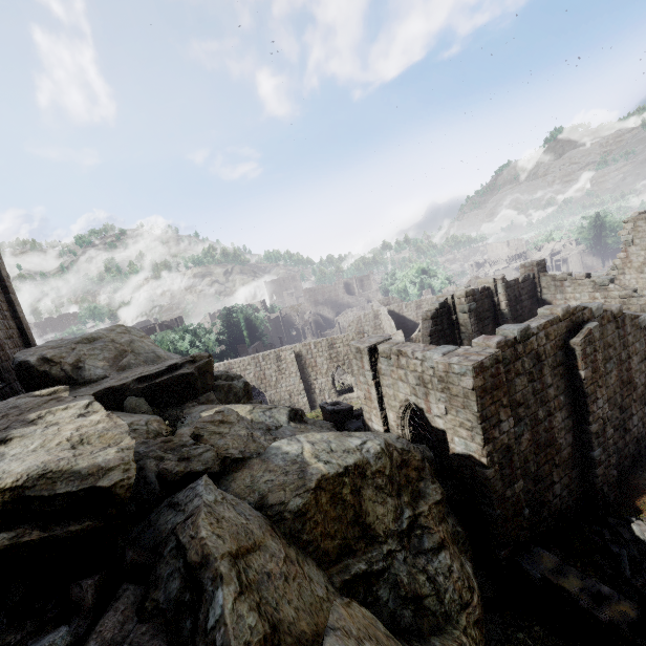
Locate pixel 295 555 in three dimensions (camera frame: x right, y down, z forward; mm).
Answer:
(-417, 3501, 5023)

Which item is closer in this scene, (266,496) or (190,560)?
(190,560)

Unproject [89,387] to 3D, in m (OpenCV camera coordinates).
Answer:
(-7.96, 2.22, 11.48)

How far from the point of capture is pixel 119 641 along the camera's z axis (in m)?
3.37

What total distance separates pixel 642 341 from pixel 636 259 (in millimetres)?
15040

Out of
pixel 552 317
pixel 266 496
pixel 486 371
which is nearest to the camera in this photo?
pixel 266 496

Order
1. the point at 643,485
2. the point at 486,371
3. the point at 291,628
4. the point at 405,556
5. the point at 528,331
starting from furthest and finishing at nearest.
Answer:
the point at 643,485
the point at 528,331
the point at 486,371
the point at 405,556
the point at 291,628

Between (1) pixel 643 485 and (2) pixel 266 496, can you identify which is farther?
(1) pixel 643 485

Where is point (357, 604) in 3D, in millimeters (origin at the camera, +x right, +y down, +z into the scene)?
(383, 3170, 3745)

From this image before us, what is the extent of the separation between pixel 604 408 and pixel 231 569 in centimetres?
1359

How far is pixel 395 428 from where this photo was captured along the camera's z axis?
13.1 meters

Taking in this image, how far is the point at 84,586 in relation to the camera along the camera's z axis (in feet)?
12.0

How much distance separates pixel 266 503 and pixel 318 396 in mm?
26056

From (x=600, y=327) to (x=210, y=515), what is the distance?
14.3 metres

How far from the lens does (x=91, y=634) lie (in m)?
3.36

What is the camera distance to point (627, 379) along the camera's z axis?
43.8 feet

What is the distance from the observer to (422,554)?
6566 millimetres

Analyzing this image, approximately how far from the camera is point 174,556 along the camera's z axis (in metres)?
3.98

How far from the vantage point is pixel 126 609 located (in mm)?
3648

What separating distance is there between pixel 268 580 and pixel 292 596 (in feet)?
1.23

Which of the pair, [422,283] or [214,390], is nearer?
[214,390]

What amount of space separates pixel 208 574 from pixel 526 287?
28.0 meters

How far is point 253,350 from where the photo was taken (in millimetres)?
50349
